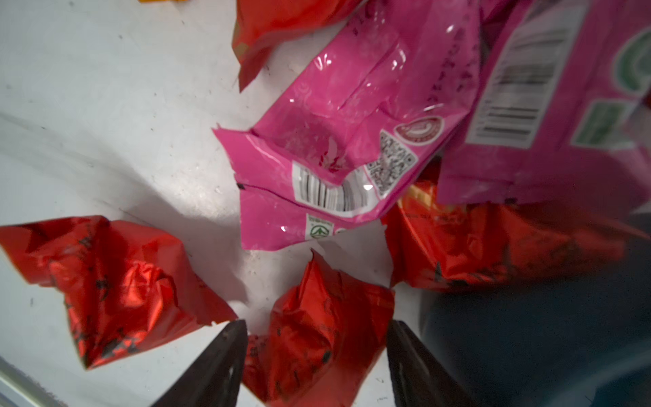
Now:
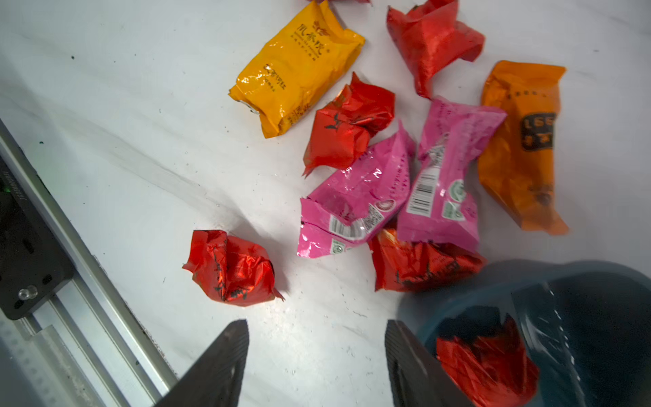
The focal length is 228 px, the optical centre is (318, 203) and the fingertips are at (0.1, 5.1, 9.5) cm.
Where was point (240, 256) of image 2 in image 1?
[128, 264]
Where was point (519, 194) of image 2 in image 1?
out of view
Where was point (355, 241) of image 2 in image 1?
[353, 218]
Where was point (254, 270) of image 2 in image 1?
[150, 294]
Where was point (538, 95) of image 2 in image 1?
out of view
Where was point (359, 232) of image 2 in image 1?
[362, 196]
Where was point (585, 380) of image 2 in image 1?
out of view
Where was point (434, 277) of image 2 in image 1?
[518, 276]
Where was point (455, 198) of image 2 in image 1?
[630, 85]
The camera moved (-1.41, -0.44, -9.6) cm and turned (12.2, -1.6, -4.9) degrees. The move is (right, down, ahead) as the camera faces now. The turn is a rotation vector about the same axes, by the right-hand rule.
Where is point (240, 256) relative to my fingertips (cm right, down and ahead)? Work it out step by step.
Match in image 1: (128, 264)
Lens distortion: small
Corrected for the turn = (128, 264) rotated by (-12.2, 1.6, 4.9) degrees = (118, 300)
Shift in x = 118 - 240 = -122 px
Pixels from centre = 118 - 318 = -200 px
Depth = (focal length * move right - pixels from centre * move ahead) / shift = (228 * (-1.41) - (-200) * (-9.6)) / (-122) = (-321.48 - 1920) / (-122) = -2241.48 / (-122) = 18.4 cm
Right of the camera ≈ -6.3 cm
Down from the camera ≈ 4.0 cm
Offset = (right, down, depth) - fingertips = (-6.3, 4.0, 18.4) - (0.1, 5.1, 9.5) = (-6.4, -1.1, 8.9) cm
Would the fingertips close on that exact spot? no
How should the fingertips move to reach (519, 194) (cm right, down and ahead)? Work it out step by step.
Match in image 1: out of view, so can't triangulate
Depth ≈ 16.9 cm
Right of the camera = (x - centre x) * depth / focal length = (519 - 318) * 16.9 / 228 = 14.9 cm
Down from the camera = (y - centre y) * depth / focal length = (194 - 203) * 16.9 / 228 = -0.7 cm
Offset = (right, down, depth) - fingertips = (14.9, -0.7, 16.9) - (0.1, 5.1, 9.5) = (14.8, -5.8, 7.4) cm
Would the fingertips close on that exact spot? no
